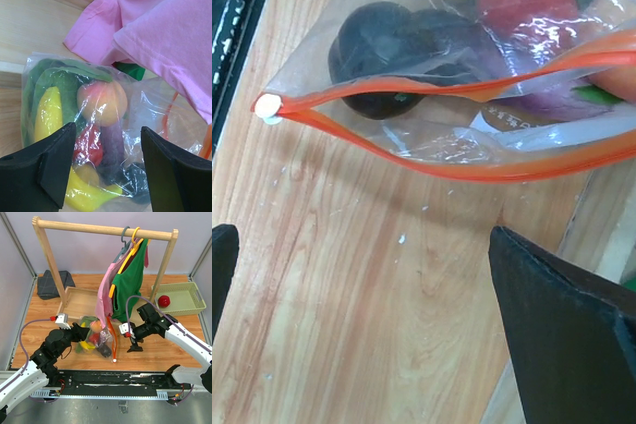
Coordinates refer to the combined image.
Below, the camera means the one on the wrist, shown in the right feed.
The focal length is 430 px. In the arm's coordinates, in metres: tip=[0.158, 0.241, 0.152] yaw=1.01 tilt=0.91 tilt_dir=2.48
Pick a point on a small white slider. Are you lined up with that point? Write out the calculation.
Small white slider: pixel (265, 108)
Spot straight below the gripper: (343, 218)
Gap right in the image ≈ -0.045 m
Gap up in the image ≈ 0.062 m
Image right, in the arm's axes = (cos(yaw), sin(yaw)) = (cos(1.01), sin(1.01)) = (0.532, 0.847)
Image up, in the arm's axes = (-sin(yaw), cos(yaw)) = (-0.847, 0.532)
Move = gap right × image right + gap up × image up = -0.045 × (0.532, 0.847) + 0.062 × (-0.847, 0.532) = (-0.076, -0.005) m
Goal = tip + move = (0.158, 0.241) + (-0.076, -0.005) = (0.082, 0.236) m
Distance to move = √((-0.076)² + (-0.005)²) = 0.076 m
Lined up (within 0.02 m)? 0.076 ≥ 0.02, so no
